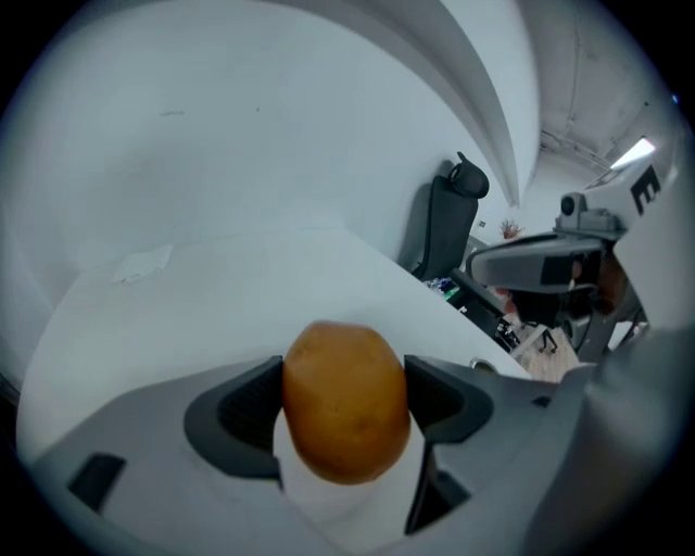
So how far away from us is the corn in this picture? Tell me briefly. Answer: I don't see any corn in this image.
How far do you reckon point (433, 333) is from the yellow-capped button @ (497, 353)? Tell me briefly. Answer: I don't see the yellow-capped button anywhere in the frame.
